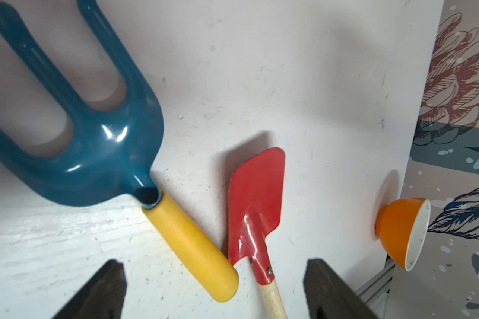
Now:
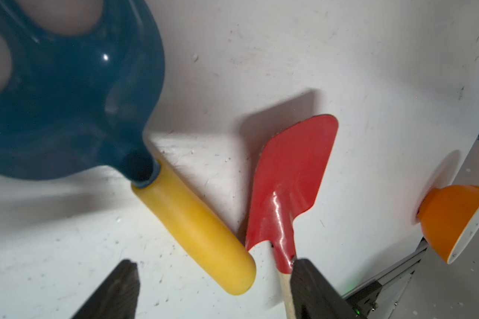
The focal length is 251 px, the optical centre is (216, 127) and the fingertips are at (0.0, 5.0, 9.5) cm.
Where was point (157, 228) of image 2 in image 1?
[159, 247]
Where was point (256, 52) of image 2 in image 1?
[221, 109]
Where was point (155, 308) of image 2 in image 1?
out of view
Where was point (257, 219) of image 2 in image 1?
[235, 237]
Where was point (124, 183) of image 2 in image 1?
[136, 210]
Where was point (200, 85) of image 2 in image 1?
[185, 135]
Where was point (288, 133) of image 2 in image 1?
[250, 164]
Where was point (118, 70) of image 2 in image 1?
[135, 130]
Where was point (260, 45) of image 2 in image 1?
[223, 104]
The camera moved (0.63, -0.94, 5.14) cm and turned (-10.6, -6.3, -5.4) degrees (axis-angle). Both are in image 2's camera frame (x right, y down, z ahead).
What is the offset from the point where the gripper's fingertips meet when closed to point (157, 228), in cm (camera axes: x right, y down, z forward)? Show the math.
Match in image 1: (159, 247)
Lens distortion: small
Without the rotation = (159, 247) rotated by (10.6, 6.3, 5.4) degrees = (182, 188)
Disparity in y = 188 - 228 = -40 px
Pixels from centre = 188 - 127 = 61 px
Depth = (focal length * move down - pixels from centre * move ahead) / disparity = (251 * (-0.94) - 61 * 5.14) / (-40) = (-235.94 - 313.54) / (-40) = -549.48 / (-40) = 13.7 cm
Right of the camera ~ -3.2 cm
Down from the camera ~ 5.2 cm
Offset = (right, down, depth) - fingertips = (-3.2, 5.2, 13.7) - (0.0, 5.0, 9.5) = (-3.2, 0.2, 4.2) cm
Between the fingers? no
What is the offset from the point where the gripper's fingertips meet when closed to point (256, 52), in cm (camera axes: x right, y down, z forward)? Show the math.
Match in image 1: (221, 109)
Lens distortion: small, but non-square pixels can throw off triangulation
Depth by eye ~ 12.1 cm
Right of the camera ~ 2.0 cm
Down from the camera ~ -3.4 cm
Offset = (right, down, depth) - fingertips = (2.0, -3.4, 12.1) - (0.0, 5.0, 9.5) = (2.0, -8.4, 2.6) cm
Between the fingers? no
